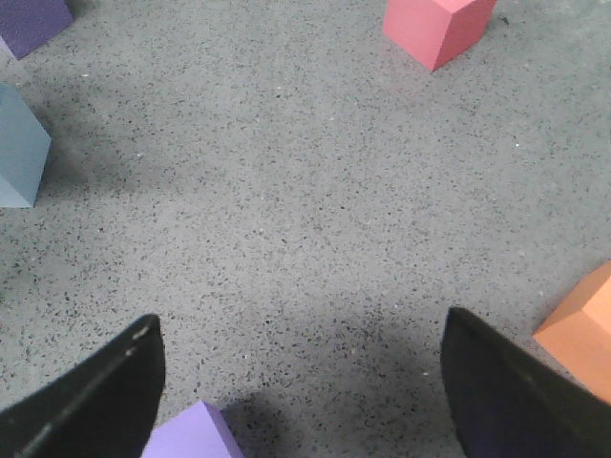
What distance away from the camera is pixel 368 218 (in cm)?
33.6

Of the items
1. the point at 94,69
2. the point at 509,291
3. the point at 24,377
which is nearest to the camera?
the point at 24,377

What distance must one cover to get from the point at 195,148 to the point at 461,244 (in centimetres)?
20.8

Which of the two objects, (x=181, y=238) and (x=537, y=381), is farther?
(x=181, y=238)

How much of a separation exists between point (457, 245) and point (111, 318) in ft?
0.772

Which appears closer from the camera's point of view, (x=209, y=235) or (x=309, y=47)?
(x=209, y=235)

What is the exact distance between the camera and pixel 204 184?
34.6 centimetres

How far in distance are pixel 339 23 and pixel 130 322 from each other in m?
0.307

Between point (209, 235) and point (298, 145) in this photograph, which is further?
point (298, 145)

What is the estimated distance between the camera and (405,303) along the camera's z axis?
308mm

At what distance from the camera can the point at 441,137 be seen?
0.370 metres

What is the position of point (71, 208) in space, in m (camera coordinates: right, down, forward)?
(-0.164, -0.007, 0.336)

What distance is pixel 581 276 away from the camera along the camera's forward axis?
0.319 m

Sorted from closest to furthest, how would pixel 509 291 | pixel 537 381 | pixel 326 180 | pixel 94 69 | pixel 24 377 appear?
pixel 537 381 < pixel 24 377 < pixel 509 291 < pixel 326 180 < pixel 94 69

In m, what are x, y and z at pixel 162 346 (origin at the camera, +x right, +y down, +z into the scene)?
(-0.034, 0.031, 0.115)

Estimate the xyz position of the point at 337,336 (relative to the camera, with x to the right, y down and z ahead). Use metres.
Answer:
(0.022, 0.075, 0.298)

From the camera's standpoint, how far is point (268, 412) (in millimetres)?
277

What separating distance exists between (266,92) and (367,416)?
0.255 meters

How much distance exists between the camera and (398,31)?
1.321 feet

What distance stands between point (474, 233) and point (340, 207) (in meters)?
0.096

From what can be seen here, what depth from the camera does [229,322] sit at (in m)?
0.301

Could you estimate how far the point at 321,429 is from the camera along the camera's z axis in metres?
0.273

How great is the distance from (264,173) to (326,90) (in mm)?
95
